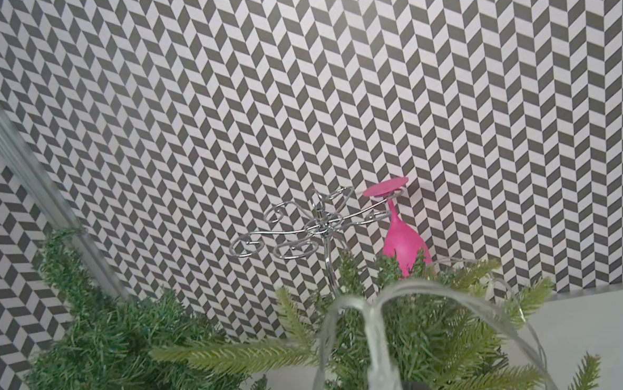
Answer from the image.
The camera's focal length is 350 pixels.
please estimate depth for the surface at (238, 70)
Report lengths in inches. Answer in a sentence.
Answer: Relative to the camera, the surface at (238, 70) sits at a depth of 23.9 inches.
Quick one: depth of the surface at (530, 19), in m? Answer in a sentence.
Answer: From the lens, the surface at (530, 19) is about 0.465 meters away.
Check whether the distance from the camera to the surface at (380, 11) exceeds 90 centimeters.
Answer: no
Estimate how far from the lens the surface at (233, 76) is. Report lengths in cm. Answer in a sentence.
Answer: The depth of the surface at (233, 76) is 61.4 centimeters.
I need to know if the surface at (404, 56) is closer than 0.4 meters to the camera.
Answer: no
